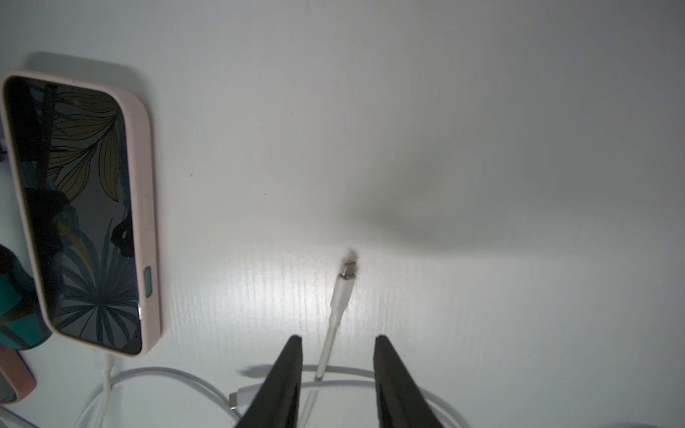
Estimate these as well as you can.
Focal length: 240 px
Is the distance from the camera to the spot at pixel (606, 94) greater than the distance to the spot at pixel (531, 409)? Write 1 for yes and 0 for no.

0

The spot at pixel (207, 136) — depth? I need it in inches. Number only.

4.9

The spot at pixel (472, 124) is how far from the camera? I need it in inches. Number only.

4.1

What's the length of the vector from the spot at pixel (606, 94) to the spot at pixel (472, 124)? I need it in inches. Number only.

1.9

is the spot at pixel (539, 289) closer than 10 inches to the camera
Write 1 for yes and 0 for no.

1

